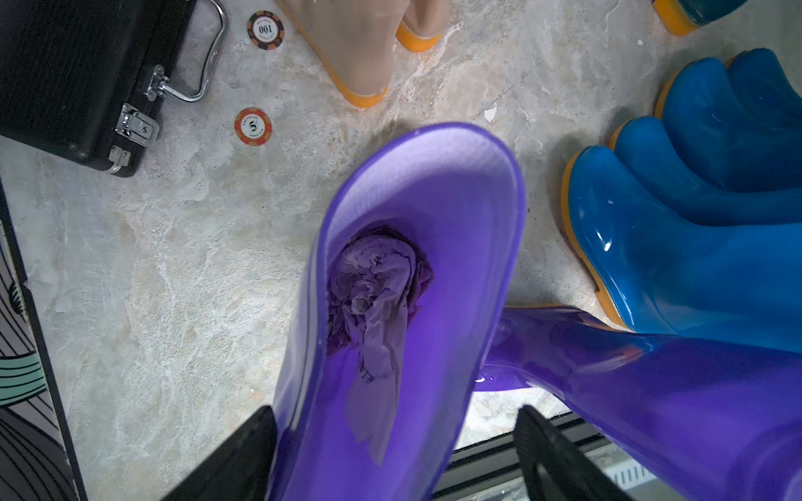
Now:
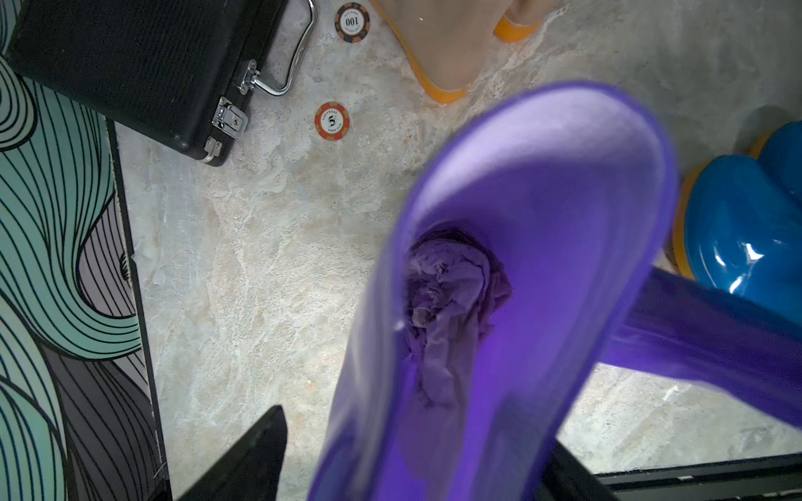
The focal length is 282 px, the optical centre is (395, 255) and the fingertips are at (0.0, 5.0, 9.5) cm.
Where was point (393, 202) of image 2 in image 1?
[323, 203]
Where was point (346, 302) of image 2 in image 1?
[284, 304]
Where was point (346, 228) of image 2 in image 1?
[278, 231]
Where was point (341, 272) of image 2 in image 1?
[276, 275]
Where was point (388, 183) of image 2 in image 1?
[316, 185]
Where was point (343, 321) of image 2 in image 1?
[282, 324]
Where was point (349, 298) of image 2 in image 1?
[287, 300]
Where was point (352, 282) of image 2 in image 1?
[289, 284]
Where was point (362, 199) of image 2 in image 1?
[291, 202]
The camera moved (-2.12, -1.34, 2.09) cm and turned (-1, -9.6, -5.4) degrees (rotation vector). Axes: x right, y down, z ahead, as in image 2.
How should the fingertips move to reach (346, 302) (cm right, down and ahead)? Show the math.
Match in image 1: (284, 304)
Lens distortion: small
With the camera's turn undone = (284, 304) rotated by (1, 9.6, 5.4) degrees = (332, 289)
Parallax in x = 332 - 346 = -14 px
Pixels from centre = 332 - 395 = -63 px
Depth = (focal length * move right - pixels from centre * move ahead) / parallax = (282 * (-2.12) - (-63) * 2.09) / (-14) = (-597.84 - (-131.67)) / (-14) = -466.17 / (-14) = 33.3 cm
Right of the camera: about -5.8 cm
Down from the camera: about 5.1 cm
From the fingertips = (right, down, depth) - fingertips = (-5.8, 5.1, 33.3) - (0.0, 5.0, 9.5) = (-5.8, 0.1, 23.8) cm
Between the fingers? no
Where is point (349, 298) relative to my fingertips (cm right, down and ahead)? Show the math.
Match in image 1: (287, 300)
Lens distortion: small
With the camera's turn undone = (287, 300) rotated by (1, 9.6, 5.4) degrees = (335, 285)
Parallax in x = 335 - 349 = -14 px
Pixels from centre = 335 - 395 = -60 px
Depth = (focal length * move right - pixels from centre * move ahead) / parallax = (282 * (-2.12) - (-60) * 2.09) / (-14) = (-597.84 - (-125.4)) / (-14) = -472.44 / (-14) = 33.7 cm
Right of the camera: about -5.5 cm
Down from the camera: about 4.8 cm
From the fingertips = (right, down, depth) - fingertips = (-5.5, 4.8, 33.7) - (0.0, 5.0, 9.5) = (-5.5, -0.2, 24.2) cm
Between the fingers? no
